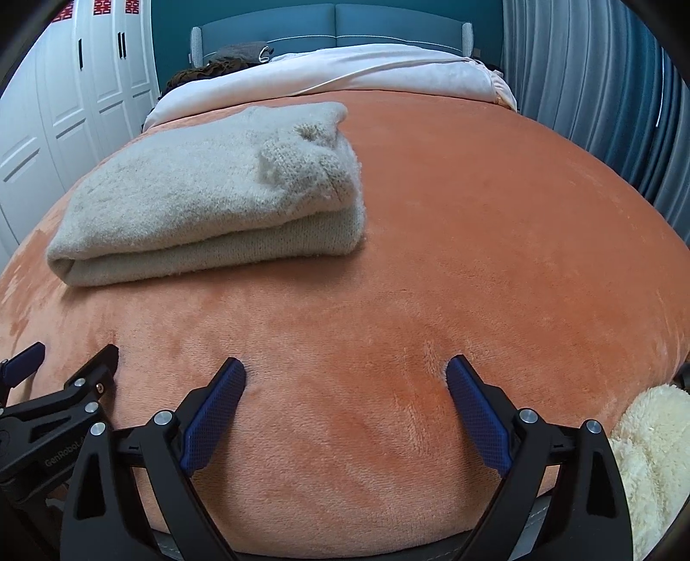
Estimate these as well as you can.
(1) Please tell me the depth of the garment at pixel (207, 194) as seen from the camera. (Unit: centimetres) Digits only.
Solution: 12.2
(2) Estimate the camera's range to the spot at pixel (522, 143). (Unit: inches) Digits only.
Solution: 15.5
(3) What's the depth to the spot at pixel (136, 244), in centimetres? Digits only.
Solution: 12.2
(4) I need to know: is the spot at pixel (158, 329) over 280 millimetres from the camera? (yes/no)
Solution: No
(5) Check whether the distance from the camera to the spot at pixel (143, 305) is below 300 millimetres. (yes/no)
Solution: Yes
